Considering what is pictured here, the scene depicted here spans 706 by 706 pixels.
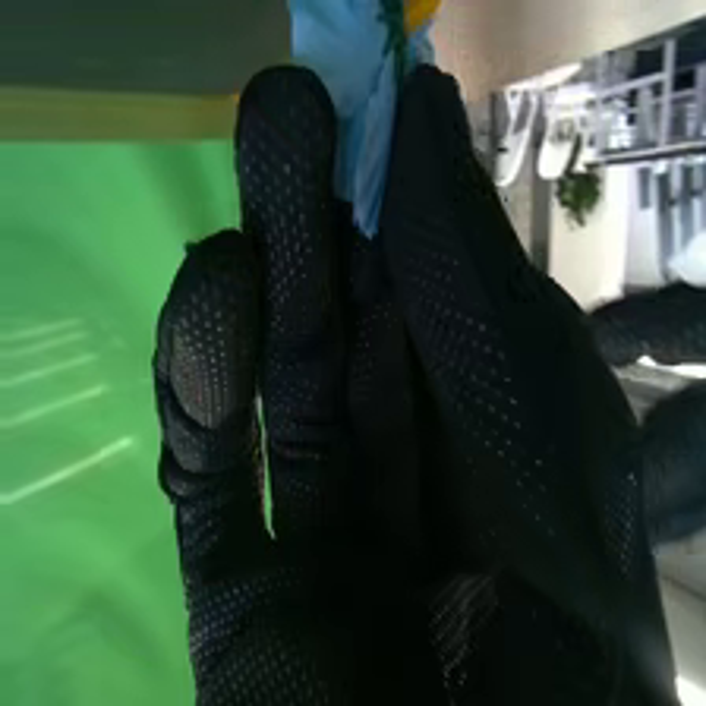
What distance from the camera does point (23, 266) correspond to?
86.3 centimetres

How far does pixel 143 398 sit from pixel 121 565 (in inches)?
11.21

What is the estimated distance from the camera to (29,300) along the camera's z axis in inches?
34.33

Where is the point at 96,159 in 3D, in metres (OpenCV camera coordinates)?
(-0.697, -0.289, 0.945)

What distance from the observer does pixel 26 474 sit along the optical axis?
0.889 meters

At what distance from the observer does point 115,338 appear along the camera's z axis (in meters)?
1.001

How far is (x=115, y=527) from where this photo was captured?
103.0 centimetres

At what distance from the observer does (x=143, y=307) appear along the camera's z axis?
3.432ft

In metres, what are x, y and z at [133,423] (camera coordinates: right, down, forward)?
(-0.659, 0.122, 1.048)

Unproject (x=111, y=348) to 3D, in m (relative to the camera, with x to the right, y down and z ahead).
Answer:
(-0.689, -0.004, 0.996)

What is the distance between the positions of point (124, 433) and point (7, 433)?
0.796ft

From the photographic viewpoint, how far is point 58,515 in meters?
0.938

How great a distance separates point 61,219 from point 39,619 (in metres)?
0.593

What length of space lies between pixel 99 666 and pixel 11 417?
465 millimetres

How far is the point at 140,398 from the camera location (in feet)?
3.464

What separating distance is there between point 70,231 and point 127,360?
233 mm

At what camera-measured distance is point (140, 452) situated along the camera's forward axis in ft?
3.491

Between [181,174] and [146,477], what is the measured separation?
0.533 m
